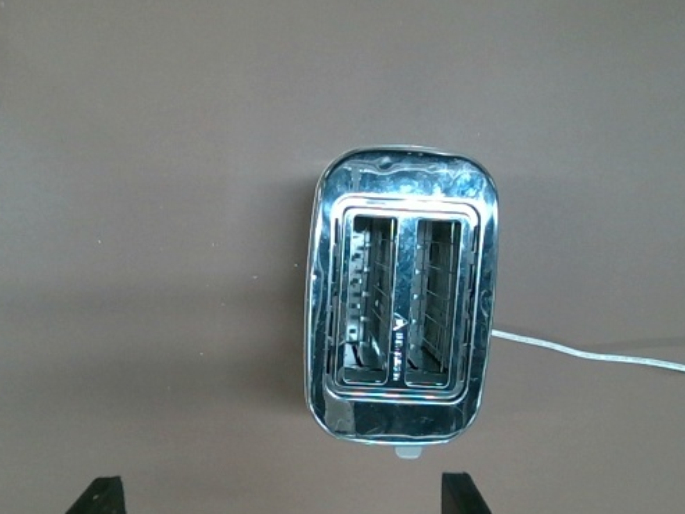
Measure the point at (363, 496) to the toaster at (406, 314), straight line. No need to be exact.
0.31m
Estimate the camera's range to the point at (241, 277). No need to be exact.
0.62m
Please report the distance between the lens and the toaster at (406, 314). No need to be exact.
0.45m
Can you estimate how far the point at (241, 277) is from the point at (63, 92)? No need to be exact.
0.29m
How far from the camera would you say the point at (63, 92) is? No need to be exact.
0.60m
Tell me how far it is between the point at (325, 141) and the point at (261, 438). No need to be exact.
0.36m
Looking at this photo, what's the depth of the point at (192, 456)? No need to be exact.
0.63m
